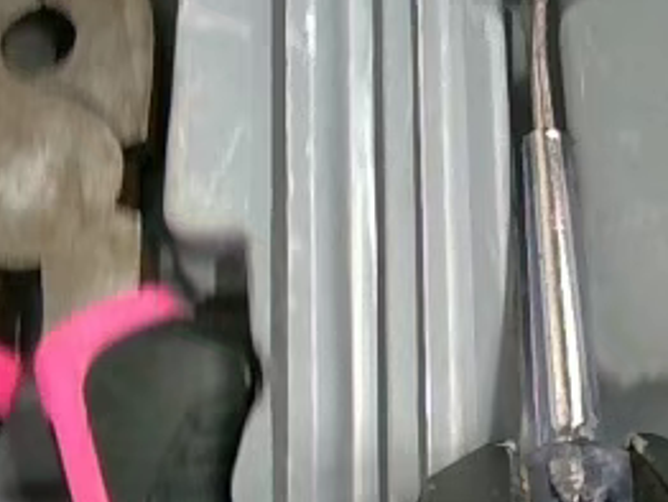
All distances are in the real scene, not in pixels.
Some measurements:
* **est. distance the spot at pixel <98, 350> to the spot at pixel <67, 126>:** 27 millimetres
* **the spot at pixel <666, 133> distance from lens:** 115 millimetres
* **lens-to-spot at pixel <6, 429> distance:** 120 millimetres
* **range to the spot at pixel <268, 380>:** 107 millimetres
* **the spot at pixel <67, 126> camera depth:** 119 millimetres
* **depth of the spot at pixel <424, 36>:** 120 millimetres
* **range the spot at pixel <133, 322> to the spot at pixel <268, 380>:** 15 millimetres
